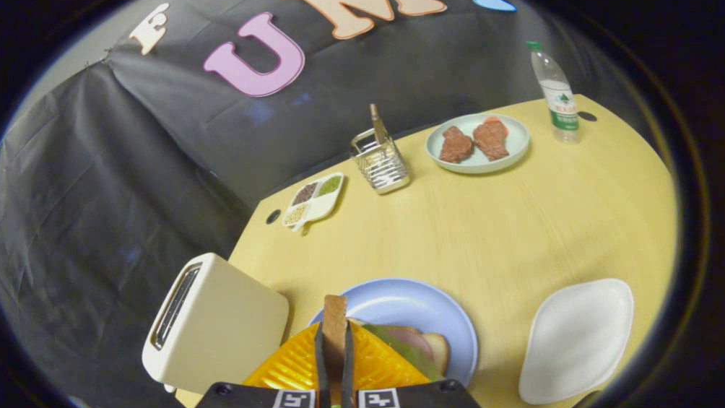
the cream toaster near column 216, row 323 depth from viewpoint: 20.7cm
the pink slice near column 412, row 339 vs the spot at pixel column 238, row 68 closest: the pink slice near column 412, row 339
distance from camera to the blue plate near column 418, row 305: 23.6cm
